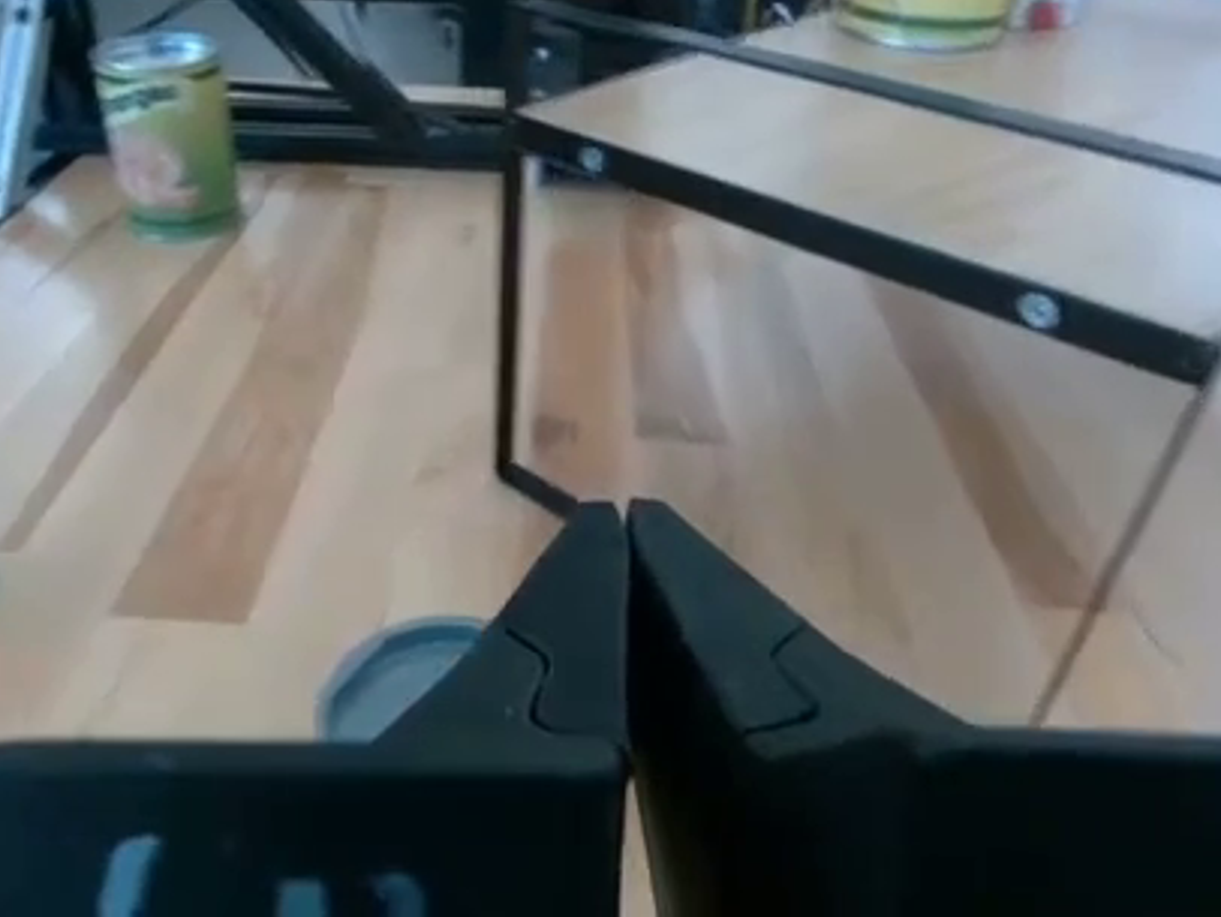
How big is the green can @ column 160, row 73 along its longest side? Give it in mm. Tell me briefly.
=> At full length, the green can @ column 160, row 73 measures close to 110 millimetres.
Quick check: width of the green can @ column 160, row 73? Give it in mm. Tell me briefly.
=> Width-wise, the green can @ column 160, row 73 comes in at 66 millimetres.
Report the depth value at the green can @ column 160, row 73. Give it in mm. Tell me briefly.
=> Measured from the camera, the green can @ column 160, row 73 is 510 millimetres away.
